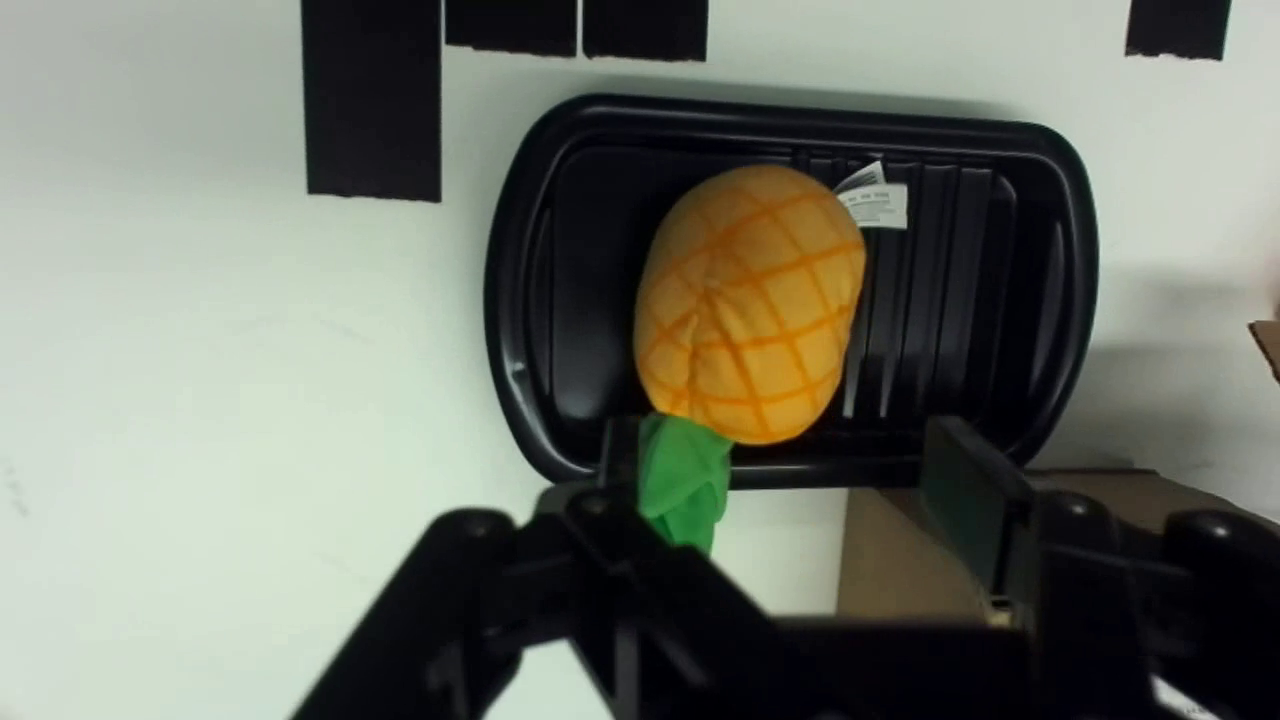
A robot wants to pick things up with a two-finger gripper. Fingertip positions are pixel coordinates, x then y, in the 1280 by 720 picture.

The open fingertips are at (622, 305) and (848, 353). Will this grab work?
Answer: Yes

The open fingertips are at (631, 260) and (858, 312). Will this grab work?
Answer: Yes

